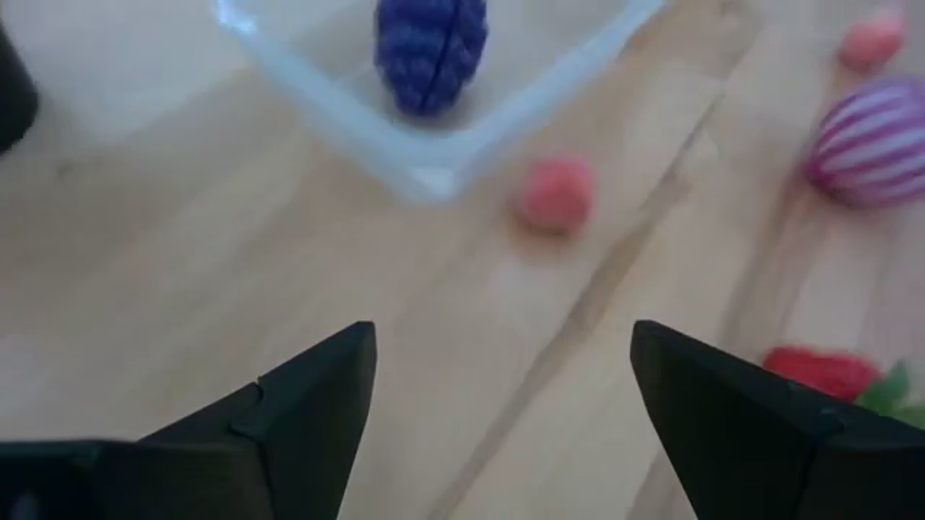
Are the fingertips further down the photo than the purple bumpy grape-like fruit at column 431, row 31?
yes

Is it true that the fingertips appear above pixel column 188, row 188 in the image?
no

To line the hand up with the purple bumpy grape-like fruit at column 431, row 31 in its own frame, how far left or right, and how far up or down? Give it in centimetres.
2.4 centimetres to the left, 7.9 centimetres up

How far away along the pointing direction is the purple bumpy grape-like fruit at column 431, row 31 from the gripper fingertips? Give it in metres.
about 0.108 metres

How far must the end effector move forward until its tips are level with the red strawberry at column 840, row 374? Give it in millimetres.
about 24 millimetres

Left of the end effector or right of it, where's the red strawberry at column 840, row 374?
right

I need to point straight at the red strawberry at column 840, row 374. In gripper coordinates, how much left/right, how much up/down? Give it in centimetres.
10.3 centimetres to the right, 2.4 centimetres down

